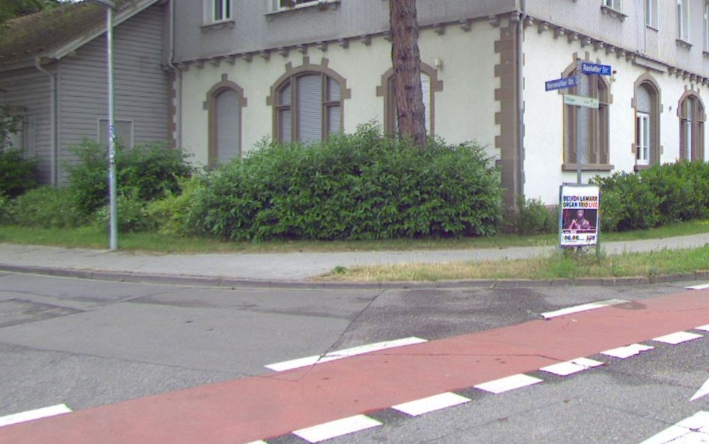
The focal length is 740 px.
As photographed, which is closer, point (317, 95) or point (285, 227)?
point (285, 227)

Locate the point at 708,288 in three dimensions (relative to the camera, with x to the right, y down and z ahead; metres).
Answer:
(4.46, 0.83, 8.96)

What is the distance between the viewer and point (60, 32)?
2405 cm

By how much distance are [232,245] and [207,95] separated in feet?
35.2

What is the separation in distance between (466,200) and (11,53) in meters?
16.5

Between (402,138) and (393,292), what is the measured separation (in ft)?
18.0

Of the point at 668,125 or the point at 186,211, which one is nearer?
the point at 186,211

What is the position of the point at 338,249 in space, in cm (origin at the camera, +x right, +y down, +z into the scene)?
(-25, 46, 1326)

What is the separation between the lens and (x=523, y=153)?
1603 cm

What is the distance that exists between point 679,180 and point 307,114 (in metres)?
10.0

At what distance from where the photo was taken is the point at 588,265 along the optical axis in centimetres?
1040

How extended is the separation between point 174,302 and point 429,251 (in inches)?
191

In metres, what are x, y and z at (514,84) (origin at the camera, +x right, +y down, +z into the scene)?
(3.56, -2.93, 16.01)

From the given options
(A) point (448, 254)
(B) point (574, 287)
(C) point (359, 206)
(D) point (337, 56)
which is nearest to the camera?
(B) point (574, 287)

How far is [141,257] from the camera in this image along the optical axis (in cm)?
1326

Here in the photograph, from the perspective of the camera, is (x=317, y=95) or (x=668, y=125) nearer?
(x=317, y=95)

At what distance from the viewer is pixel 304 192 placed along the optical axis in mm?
13843

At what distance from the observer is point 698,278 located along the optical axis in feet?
32.7

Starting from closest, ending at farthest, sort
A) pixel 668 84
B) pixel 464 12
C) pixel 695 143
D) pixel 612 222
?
pixel 612 222
pixel 464 12
pixel 668 84
pixel 695 143

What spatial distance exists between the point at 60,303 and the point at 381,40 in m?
11.2

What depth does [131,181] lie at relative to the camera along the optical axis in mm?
18298

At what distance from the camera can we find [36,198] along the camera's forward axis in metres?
19.8

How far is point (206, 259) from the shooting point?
1279 cm
